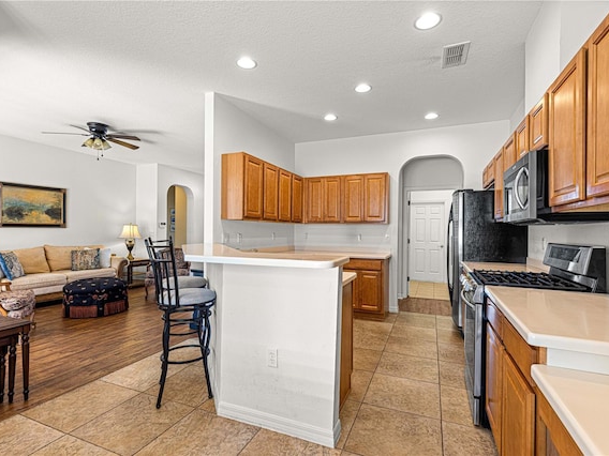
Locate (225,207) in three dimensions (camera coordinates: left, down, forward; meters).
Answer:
(0.92, -0.24, 3.72)

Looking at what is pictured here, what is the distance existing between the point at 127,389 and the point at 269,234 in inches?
113

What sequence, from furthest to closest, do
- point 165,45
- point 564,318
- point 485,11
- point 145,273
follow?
point 145,273 → point 165,45 → point 485,11 → point 564,318

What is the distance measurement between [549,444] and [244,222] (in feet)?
12.0

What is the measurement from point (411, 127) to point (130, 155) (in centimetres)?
552

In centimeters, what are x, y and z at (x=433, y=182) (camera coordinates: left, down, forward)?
(-229, -81, 570)

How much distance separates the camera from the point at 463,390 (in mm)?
2546

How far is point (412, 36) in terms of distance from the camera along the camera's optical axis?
8.29 feet

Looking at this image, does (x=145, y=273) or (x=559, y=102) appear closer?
(x=559, y=102)

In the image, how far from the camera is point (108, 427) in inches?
79.9

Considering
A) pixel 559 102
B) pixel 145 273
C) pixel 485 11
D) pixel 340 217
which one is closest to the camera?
pixel 559 102

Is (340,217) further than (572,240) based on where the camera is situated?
Yes

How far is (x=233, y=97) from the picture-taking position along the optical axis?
372 centimetres

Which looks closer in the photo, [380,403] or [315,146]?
[380,403]

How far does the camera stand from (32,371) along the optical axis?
9.13 ft

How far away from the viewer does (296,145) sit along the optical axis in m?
5.79

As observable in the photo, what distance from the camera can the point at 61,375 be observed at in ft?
9.01

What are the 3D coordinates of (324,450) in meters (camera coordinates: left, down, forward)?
(-0.11, 1.28, 1.84)

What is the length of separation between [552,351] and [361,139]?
15.3ft

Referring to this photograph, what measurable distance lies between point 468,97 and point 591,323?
325 cm

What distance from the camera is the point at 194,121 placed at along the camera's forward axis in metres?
4.60

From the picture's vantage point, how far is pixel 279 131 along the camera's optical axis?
5.01 metres

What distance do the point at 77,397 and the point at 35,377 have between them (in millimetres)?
649
